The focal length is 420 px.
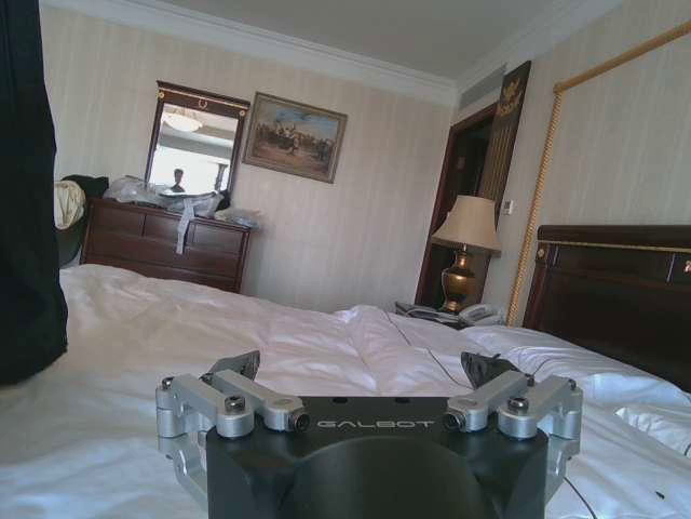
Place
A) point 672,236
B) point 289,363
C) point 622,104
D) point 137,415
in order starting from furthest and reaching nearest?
1. point 622,104
2. point 672,236
3. point 289,363
4. point 137,415

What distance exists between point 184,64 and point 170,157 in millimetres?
794

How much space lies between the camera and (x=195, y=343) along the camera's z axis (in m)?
1.04

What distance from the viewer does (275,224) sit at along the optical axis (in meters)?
3.76

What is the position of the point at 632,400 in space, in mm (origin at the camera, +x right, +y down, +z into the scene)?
(874, 413, 1255)

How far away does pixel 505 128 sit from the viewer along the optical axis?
2.85m

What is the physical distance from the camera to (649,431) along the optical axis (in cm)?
92.3

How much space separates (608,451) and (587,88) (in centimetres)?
206.2

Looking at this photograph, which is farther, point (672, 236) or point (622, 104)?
point (622, 104)

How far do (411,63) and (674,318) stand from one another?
3.02m

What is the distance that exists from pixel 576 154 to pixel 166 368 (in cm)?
215.1

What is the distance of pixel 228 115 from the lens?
3.57 metres

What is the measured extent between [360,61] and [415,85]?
1.792 ft

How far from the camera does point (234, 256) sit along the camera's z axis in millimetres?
3243

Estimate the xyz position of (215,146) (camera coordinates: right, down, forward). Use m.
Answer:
(-1.061, -0.986, 3.573)

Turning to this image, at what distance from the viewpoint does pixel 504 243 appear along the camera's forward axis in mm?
2638

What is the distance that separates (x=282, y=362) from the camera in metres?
1.01

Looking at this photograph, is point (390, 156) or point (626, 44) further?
point (390, 156)

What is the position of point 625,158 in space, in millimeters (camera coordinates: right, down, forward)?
(1231, -451, 1809)

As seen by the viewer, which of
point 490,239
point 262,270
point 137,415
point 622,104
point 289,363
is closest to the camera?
point 137,415

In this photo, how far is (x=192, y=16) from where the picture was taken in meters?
3.49

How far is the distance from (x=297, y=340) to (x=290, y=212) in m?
2.60

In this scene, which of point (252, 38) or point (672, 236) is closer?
point (672, 236)
